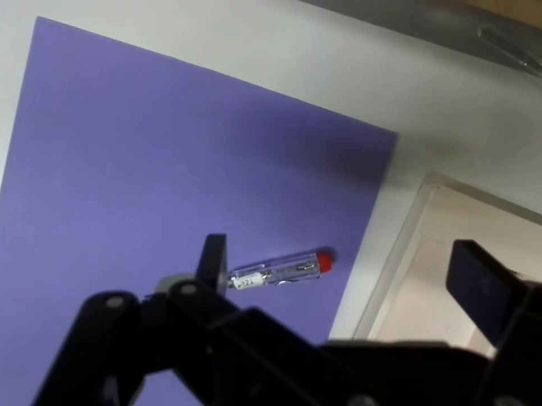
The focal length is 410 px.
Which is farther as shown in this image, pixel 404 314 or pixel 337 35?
pixel 404 314

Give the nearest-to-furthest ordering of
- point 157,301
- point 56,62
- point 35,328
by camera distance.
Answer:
1. point 157,301
2. point 56,62
3. point 35,328

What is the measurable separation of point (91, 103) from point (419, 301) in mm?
278

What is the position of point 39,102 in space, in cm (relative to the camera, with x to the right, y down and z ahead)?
(-15.9, -6.9, 28.2)

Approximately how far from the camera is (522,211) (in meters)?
0.313

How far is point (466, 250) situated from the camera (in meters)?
0.148

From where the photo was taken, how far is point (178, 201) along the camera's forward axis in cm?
29.7

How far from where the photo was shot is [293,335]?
0.296ft

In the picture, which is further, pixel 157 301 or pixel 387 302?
pixel 387 302

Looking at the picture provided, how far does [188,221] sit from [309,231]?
89 millimetres

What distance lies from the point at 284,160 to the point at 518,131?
17.1 cm

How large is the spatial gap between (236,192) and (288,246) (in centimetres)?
5.6

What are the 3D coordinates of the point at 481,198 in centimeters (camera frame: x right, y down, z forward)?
(15.4, -0.3, 30.8)

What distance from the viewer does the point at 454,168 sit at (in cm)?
30.6

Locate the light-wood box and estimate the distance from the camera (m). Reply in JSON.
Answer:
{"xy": [395, 265], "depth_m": 0.293}

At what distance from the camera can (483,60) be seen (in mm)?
296

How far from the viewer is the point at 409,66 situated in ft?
0.963

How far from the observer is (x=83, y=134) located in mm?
287
